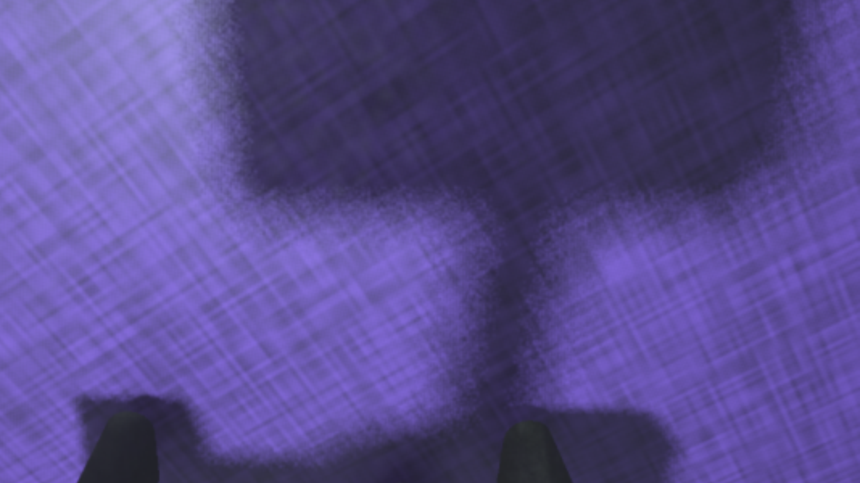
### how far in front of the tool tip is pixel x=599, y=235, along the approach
0.7 centimetres.

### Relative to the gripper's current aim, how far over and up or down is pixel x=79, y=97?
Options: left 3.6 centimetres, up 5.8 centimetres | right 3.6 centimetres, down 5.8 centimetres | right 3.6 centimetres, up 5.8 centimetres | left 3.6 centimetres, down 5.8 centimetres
left 3.6 centimetres, up 5.8 centimetres

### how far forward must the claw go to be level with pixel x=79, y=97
0.9 centimetres.

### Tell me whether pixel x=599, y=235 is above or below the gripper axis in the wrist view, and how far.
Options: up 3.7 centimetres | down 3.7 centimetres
up 3.7 centimetres

